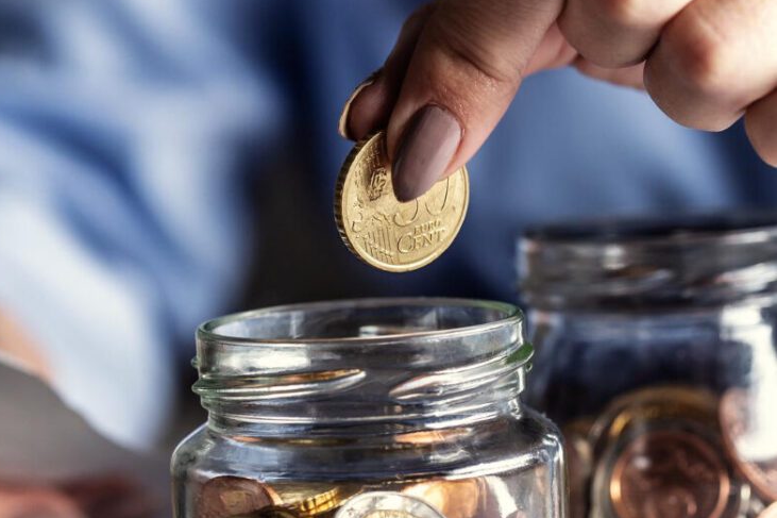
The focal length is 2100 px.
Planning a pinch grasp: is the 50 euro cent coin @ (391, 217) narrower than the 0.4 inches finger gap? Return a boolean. false
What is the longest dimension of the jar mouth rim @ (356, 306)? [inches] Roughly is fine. around 2 inches
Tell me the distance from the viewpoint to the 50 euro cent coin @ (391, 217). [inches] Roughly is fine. around 14 inches
